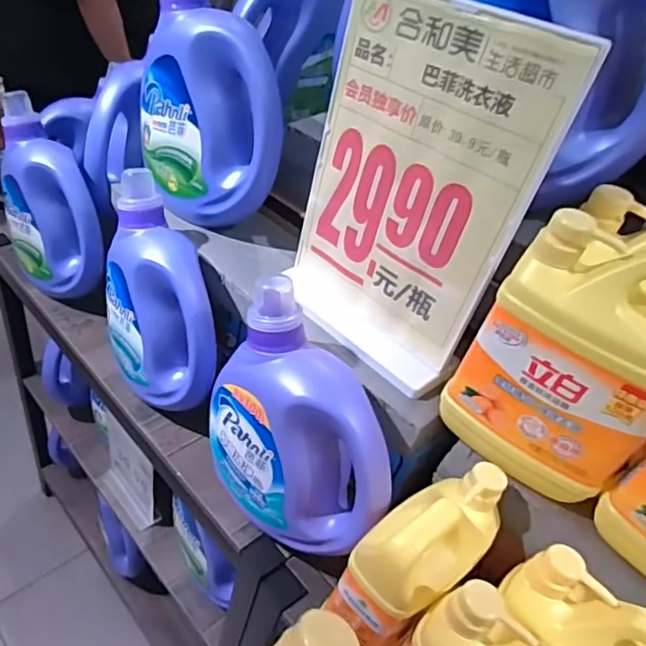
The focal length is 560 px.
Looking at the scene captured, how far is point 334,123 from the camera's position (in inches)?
23.21

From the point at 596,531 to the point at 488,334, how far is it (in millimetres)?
193

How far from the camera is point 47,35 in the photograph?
62.81 inches

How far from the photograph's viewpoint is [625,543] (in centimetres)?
50.2

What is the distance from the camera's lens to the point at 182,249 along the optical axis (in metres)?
0.66

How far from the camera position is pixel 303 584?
0.63 metres

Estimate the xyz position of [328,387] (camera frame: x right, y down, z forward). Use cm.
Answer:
(-0.2, 6.5, 55.5)

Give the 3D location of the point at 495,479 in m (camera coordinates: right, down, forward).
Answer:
(0.140, 0.138, 0.515)

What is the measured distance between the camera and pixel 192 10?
0.66 m

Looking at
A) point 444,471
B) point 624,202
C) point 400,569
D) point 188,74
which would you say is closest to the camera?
point 400,569

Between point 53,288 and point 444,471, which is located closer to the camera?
point 444,471

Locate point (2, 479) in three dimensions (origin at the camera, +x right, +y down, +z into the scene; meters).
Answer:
(-0.945, 0.459, 1.470)

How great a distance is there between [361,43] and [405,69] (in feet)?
0.17

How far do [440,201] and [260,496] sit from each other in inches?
13.93

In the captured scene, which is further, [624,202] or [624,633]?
[624,202]

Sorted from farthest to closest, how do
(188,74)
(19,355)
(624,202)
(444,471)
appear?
(19,355)
(188,74)
(444,471)
(624,202)

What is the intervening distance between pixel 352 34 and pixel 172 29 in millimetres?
263

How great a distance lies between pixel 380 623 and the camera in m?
0.48

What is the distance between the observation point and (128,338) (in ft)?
2.30

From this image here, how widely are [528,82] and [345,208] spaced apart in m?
0.21

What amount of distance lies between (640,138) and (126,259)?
52.2cm

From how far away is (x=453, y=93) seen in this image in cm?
49.6
